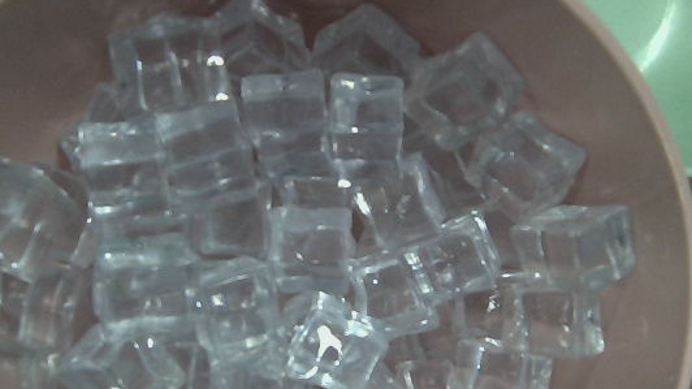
What's the grasp width for the ice at pixel (462, 91) (inches)? Reply in plain English.
Around 1.2 in across.
Tell me how far into the scene the ice at pixel (462, 91) sits, measured from the camera. (in inches) Reply in plain English.
Estimated at 6.6 in.
